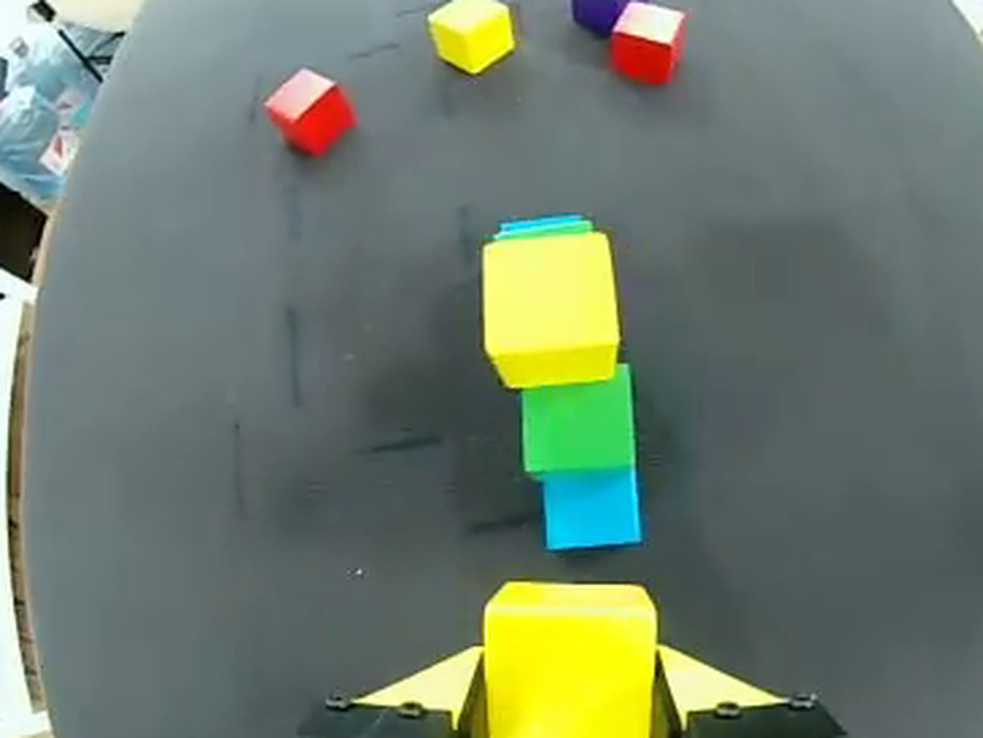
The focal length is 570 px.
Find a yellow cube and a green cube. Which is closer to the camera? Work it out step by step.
Yellow cube: pixel (550, 305), depth ≈ 13.0 cm
Green cube: pixel (580, 426), depth ≈ 15.5 cm
Compare the depths: 13.0 < 15.5
Closer to the camera: yellow cube
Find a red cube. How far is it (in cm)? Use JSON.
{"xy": [311, 111], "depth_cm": 22.0}
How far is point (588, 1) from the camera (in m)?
0.235
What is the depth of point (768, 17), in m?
0.256
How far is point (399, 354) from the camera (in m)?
0.225
